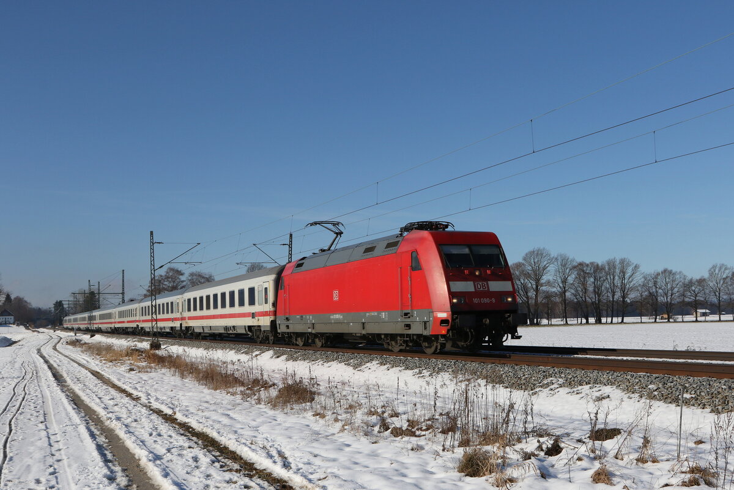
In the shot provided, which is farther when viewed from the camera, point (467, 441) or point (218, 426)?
point (218, 426)

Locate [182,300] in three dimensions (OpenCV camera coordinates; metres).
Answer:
(-13.56, 4.05, 42.31)

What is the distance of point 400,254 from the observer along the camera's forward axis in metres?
17.7

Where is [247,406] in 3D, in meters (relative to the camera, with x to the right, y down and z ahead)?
(-2.47, 3.34, 11.91)

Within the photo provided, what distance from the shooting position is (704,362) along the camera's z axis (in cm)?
1385

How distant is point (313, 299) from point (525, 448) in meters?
16.8

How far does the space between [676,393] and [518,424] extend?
2.68 metres

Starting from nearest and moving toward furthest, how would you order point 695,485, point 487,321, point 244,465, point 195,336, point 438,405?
point 695,485 < point 244,465 < point 438,405 < point 487,321 < point 195,336

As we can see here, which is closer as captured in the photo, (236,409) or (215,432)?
(215,432)

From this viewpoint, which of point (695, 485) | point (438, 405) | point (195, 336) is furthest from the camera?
point (195, 336)

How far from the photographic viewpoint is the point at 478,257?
17062 millimetres

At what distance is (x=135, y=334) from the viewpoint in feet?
196

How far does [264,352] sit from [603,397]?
17.4 metres

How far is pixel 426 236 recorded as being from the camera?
16.8 m

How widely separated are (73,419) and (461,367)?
864cm

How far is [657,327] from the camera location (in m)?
57.2

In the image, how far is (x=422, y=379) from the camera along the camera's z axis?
47.2 ft

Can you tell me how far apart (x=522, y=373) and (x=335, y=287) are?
10.2 meters

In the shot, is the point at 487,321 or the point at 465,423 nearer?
the point at 465,423

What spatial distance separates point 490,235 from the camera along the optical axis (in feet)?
58.5

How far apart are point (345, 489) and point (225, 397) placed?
8027mm

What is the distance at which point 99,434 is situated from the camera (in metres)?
9.31

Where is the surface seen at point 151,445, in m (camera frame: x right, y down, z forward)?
(-3.09, 2.87, 8.24)
